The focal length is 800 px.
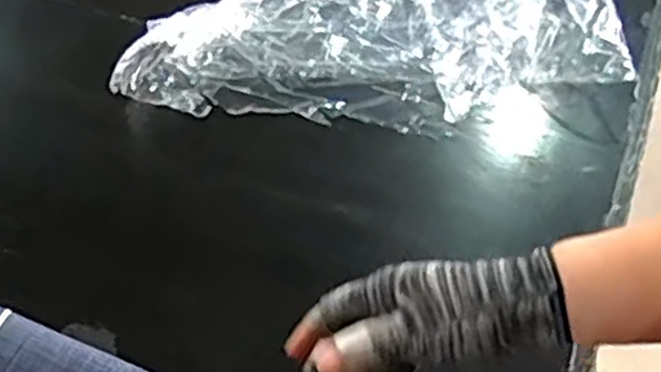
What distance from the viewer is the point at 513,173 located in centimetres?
72.4

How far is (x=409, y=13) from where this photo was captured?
0.787 metres

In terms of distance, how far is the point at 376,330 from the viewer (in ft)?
1.547

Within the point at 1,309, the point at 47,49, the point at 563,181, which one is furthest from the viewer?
the point at 47,49

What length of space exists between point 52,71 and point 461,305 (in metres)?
0.519

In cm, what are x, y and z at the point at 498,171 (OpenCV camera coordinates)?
(15.4, -1.4, 72.5)

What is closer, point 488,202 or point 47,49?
point 488,202

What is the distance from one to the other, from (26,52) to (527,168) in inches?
19.85

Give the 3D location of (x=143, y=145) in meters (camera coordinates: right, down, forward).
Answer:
(-0.174, -0.038, 0.748)

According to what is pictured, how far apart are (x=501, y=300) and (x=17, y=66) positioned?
0.562 m

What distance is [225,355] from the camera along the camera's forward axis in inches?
26.21

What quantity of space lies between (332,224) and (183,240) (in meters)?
0.129

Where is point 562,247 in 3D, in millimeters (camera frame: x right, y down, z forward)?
(140, 37, 478)

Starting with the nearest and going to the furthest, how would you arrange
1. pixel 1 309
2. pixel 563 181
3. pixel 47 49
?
pixel 1 309
pixel 563 181
pixel 47 49

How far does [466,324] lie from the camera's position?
1.486 ft

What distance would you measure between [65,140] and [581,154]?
1.579 ft

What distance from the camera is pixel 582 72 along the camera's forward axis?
72.6 centimetres

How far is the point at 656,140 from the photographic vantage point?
5.211 feet

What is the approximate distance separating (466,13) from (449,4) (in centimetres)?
2.0

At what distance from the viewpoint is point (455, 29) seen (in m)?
0.778

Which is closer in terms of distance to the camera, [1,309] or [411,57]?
[1,309]

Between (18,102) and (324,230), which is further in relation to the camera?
(18,102)

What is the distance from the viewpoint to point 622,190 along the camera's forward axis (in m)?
0.703
